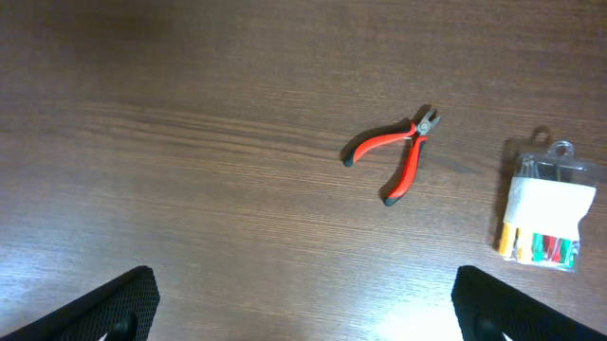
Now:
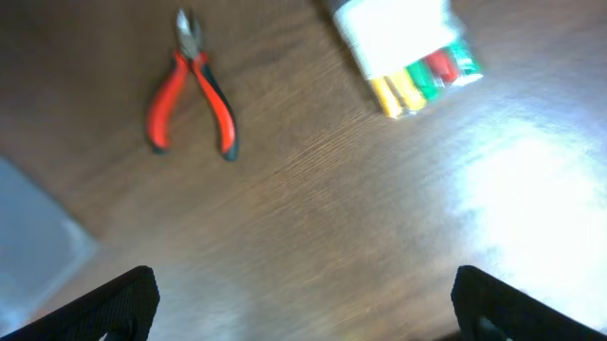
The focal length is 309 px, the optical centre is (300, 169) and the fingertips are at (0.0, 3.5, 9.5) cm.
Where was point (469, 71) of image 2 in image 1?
[564, 263]
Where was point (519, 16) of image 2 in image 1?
out of view
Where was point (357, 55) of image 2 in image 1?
[511, 206]
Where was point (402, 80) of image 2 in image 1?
[528, 238]
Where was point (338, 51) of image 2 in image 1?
[496, 195]
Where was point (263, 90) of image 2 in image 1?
[437, 181]
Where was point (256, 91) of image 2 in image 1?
[433, 179]
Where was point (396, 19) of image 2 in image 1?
[555, 206]
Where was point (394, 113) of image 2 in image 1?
[506, 253]
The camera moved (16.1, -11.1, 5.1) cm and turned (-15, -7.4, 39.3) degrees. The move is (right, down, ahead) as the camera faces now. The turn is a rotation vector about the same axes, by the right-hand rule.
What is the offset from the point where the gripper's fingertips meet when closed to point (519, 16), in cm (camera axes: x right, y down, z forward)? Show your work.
Match in image 1: out of view, so can't triangulate
Depth by eye ≈ 21.1 cm
Right of the camera ≈ 15.1 cm
Down from the camera ≈ -10.6 cm
From the fingertips = (right, down, depth) - fingertips = (15.1, -10.6, 21.1) - (0.0, 3.5, 9.5) = (15.1, -14.1, 11.6) cm
Is that point where the fingertips would close? no
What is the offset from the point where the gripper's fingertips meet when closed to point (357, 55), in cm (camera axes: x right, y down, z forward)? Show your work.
Match in image 1: (511, 206)
Lens distortion: small
Corrected for the turn = (511, 206) rotated by (15, 7.4, -39.3) degrees = (532, -53)
Shift in x = 532 - 357 = 175 px
Pixels from centre = 532 - 300 = 232 px
Depth = (focal length · move right - pixels from centre · move ahead) / shift = (309 · 16.1 - 232 · 5.1) / 175 = (4974.9 - 1183.2) / 175 = 3791.7 / 175 = 21.7 cm
Right of the camera = (x - centre x) · depth / focal length = (357 - 300) · 21.7 / 309 = 4.0 cm
Down from the camera = (y - centre y) · depth / focal length = (55 - 169) · 21.7 / 309 = -8.0 cm
From the fingertips = (right, down, depth) - fingertips = (4.0, -8.0, 21.7) - (0.0, 3.5, 9.5) = (4.0, -11.5, 12.2) cm
Is that point where the fingertips would close? no
